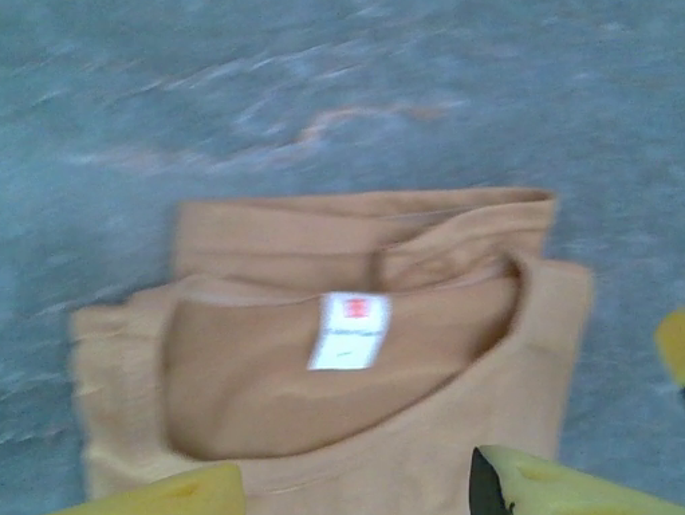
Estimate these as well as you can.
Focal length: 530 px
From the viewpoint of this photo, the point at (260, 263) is 22.1 cm away.
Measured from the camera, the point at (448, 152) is 26.9 cm away.
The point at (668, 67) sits 35.7 cm from the camera.
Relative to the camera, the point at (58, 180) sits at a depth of 18.8 cm.
